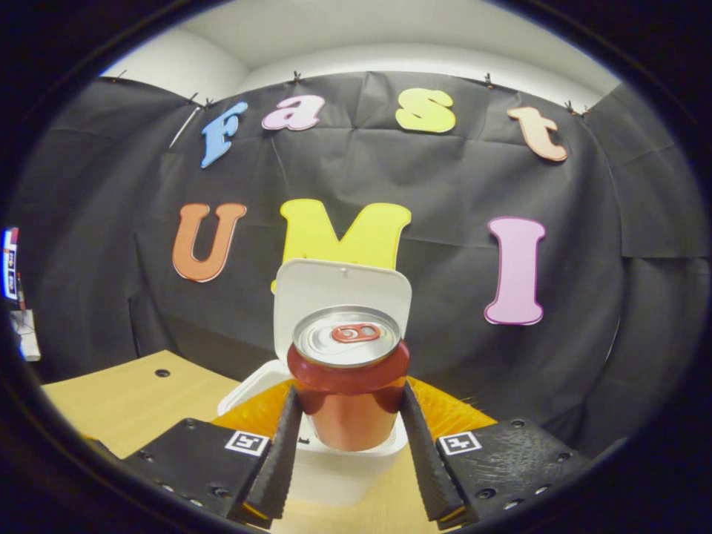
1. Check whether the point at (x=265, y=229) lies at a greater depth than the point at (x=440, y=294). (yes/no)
yes
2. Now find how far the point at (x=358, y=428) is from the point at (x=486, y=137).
31.6 in
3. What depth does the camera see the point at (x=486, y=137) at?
The depth is 21.0 in.
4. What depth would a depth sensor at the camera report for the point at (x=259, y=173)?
I'd say 26.5 in.
